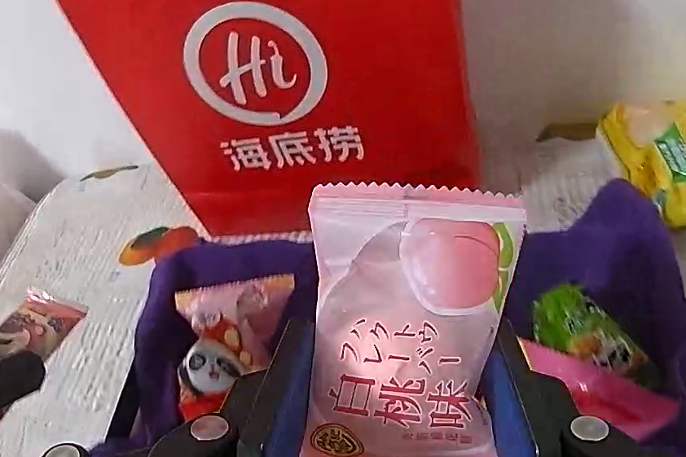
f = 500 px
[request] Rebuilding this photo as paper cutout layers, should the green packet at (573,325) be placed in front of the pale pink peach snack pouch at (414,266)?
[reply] no
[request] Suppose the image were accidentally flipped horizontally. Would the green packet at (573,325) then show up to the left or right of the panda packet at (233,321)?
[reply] left
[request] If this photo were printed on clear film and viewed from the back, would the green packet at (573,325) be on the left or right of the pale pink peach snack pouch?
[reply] left
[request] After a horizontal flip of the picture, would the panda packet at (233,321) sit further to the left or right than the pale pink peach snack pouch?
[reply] right
